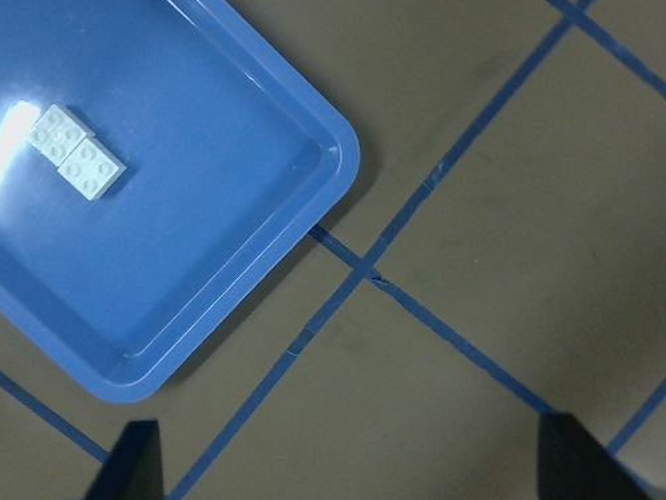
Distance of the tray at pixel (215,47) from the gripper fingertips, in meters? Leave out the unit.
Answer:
0.347
